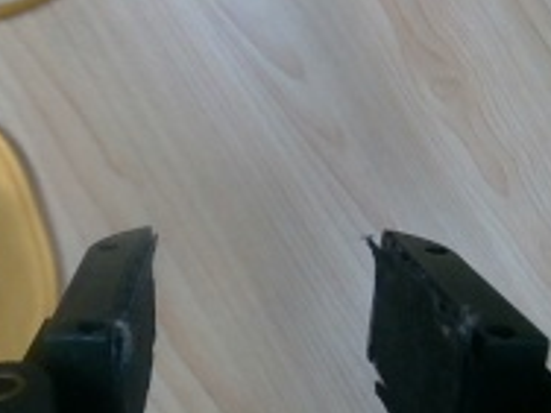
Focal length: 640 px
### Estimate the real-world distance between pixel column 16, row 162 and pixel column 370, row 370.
0.182 m

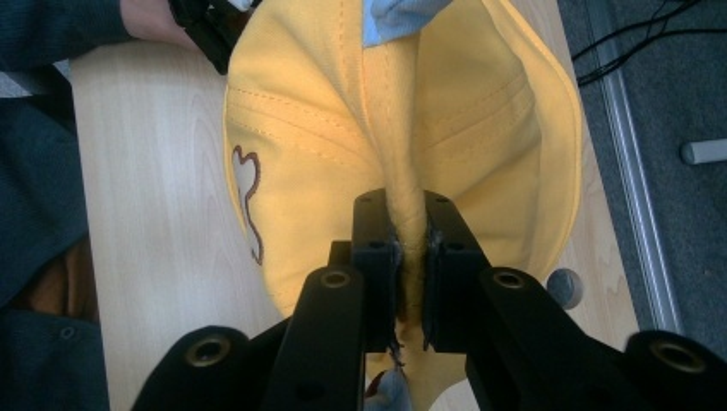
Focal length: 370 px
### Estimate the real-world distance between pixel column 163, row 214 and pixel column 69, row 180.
0.114 m

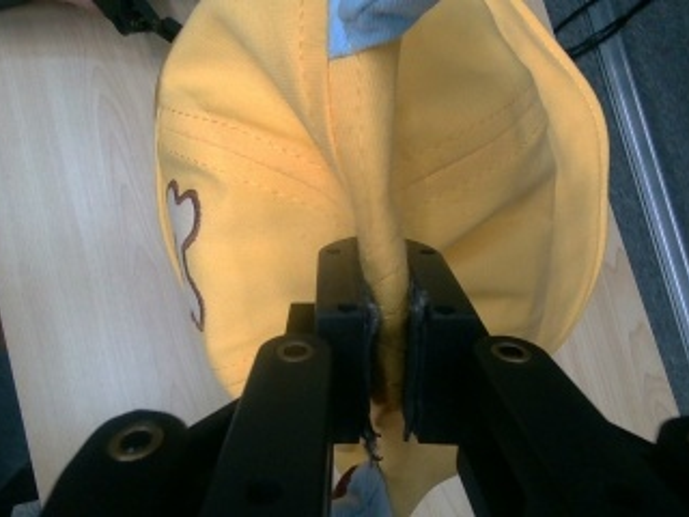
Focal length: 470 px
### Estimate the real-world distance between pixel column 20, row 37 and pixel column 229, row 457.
0.515 m

